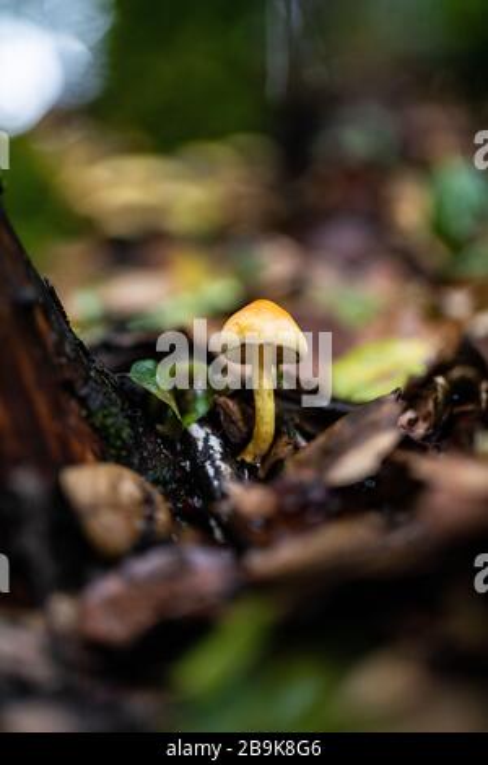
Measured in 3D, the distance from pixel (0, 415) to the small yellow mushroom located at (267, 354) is 104 mm.
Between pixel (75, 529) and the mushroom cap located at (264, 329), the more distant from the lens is the mushroom cap located at (264, 329).
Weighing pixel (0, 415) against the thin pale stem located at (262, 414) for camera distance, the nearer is pixel (0, 415).
